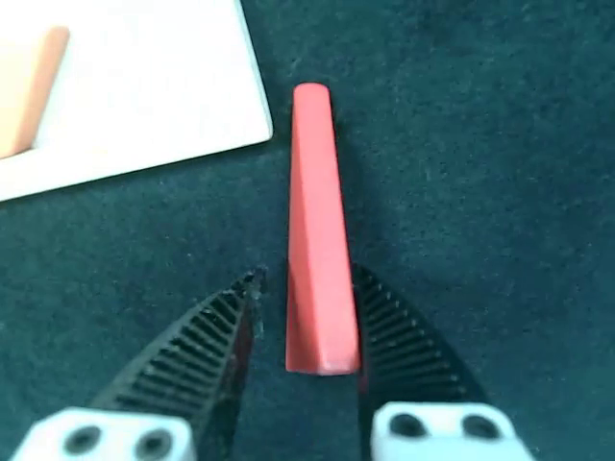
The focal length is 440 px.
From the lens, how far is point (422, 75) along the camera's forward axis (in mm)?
113

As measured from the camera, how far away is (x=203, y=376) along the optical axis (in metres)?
0.091

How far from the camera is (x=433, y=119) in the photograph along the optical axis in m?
0.118

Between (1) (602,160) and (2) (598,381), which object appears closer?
(1) (602,160)

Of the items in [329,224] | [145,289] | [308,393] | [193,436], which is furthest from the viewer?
[308,393]

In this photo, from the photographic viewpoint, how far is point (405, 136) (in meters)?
0.119

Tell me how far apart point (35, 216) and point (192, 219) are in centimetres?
4.4

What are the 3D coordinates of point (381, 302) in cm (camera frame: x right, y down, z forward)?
(2.1, 2.0, 11.3)

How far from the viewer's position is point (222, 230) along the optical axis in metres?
0.129

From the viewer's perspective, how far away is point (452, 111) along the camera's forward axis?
0.384 ft

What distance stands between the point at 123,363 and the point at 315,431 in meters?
0.076

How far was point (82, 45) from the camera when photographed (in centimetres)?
10.5

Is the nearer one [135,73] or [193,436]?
[193,436]

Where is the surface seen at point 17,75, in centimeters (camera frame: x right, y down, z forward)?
(-6.9, -3.6, 10.6)

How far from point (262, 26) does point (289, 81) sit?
0.014 meters

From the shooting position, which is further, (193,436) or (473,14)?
(473,14)

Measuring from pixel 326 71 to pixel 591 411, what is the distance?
16.7cm

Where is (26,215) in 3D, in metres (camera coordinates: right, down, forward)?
(-0.079, -0.002, 0.125)

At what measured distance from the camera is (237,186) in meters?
0.123

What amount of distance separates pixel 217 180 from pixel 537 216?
95 mm

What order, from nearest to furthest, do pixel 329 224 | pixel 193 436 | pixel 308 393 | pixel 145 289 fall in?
pixel 193 436 → pixel 329 224 → pixel 145 289 → pixel 308 393

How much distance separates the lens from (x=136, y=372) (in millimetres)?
91

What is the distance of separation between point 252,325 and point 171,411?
0.120ft
